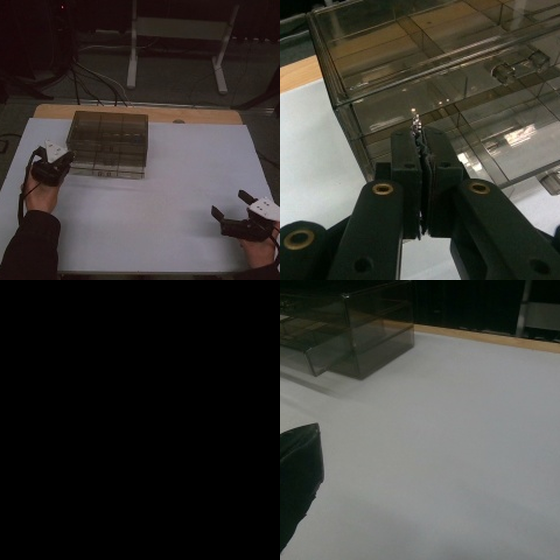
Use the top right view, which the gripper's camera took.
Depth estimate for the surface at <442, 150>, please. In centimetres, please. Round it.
I'd estimate 9 centimetres.
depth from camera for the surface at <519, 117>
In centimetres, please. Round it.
Estimated at 22 centimetres.
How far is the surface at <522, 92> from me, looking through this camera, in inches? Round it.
I'd estimate 8 inches.
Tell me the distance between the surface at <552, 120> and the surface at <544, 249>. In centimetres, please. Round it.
Looks like 21 centimetres.
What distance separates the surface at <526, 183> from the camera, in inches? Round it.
Approximately 6 inches.
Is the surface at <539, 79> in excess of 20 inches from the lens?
No
